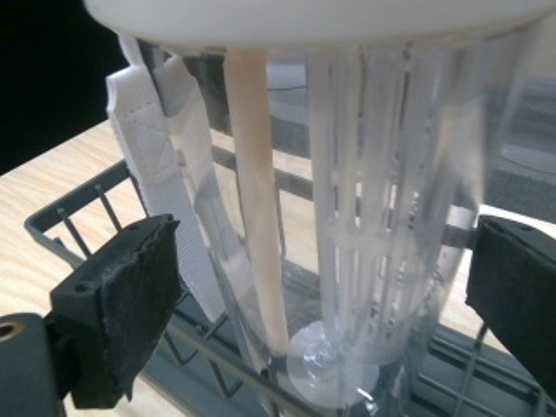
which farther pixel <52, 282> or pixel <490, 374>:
pixel <52, 282>
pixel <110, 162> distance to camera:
15.5 inches
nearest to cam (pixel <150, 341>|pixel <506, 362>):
pixel <150, 341>
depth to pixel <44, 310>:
10.2 inches
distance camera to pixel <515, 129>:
59.4 inches
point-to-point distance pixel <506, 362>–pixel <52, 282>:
11.7 inches
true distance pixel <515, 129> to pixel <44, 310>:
68.0 inches
